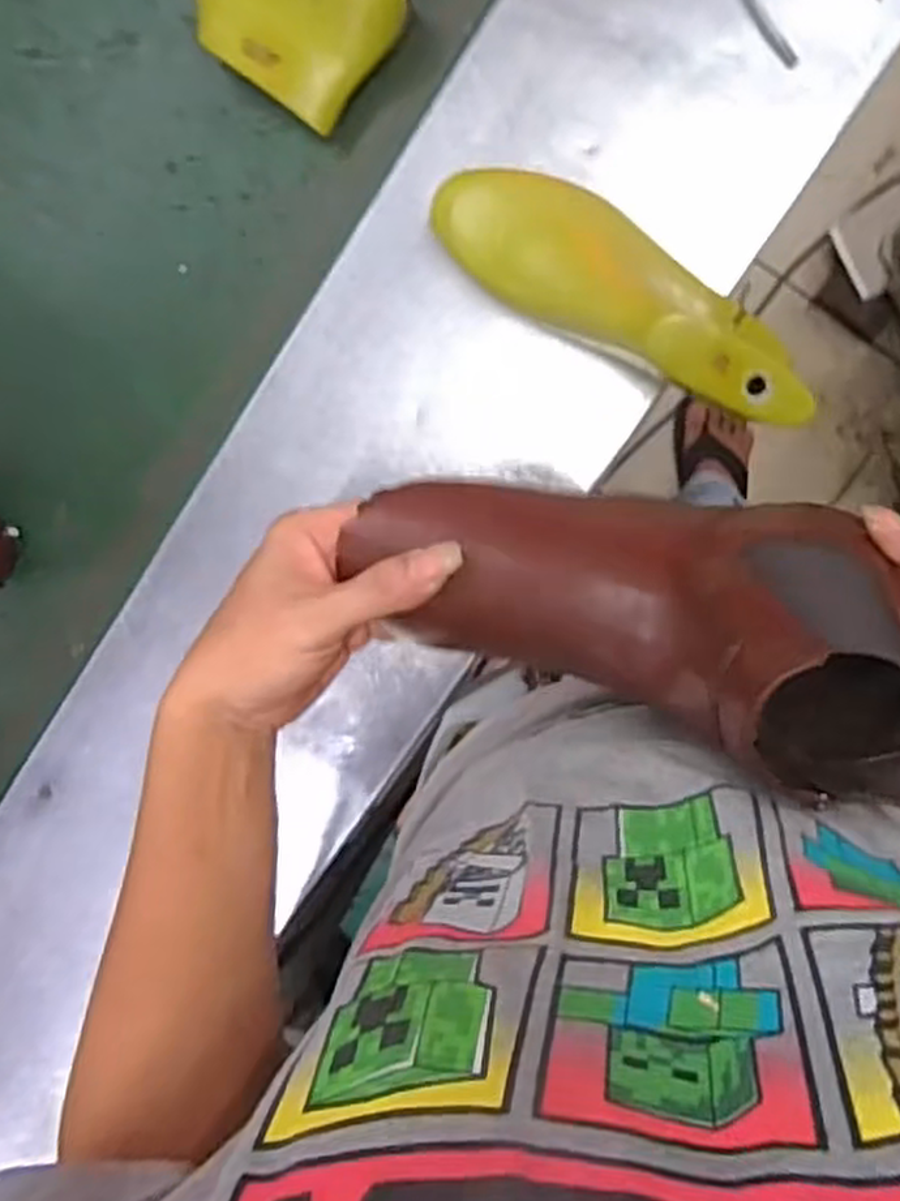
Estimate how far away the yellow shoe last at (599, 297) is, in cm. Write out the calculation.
Opposite edges: (430, 207), (815, 401)
Actual size ≈ 27.0 cm
Size in pixels = √((815 − 430)² + (401 − 207)²) = 431 px
Focal length ≈ 950 px
Distance from the camera = focal length × actual size / size in pixels = 950 × 27.0 / 431 = 59.5 cm
